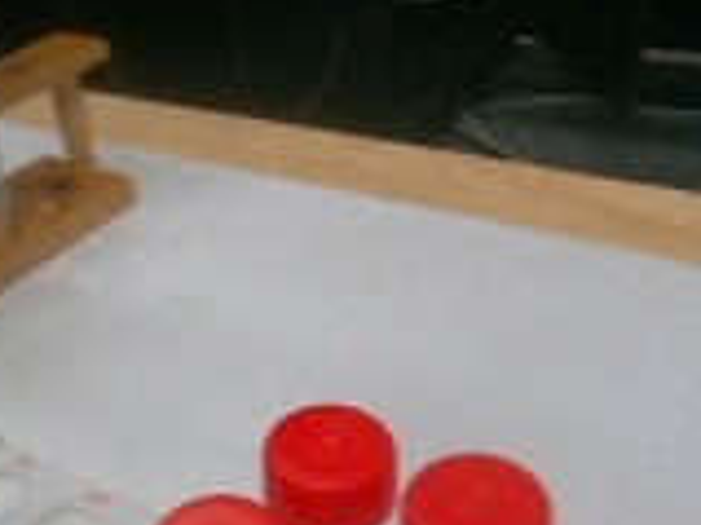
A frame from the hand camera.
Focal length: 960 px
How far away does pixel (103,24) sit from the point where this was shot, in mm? 1768 millimetres
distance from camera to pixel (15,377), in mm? 371 millimetres
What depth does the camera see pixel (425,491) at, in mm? 138 millimetres
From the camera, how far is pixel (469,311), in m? 0.398 metres
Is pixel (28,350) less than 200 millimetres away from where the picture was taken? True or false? False
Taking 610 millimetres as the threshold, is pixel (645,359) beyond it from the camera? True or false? False
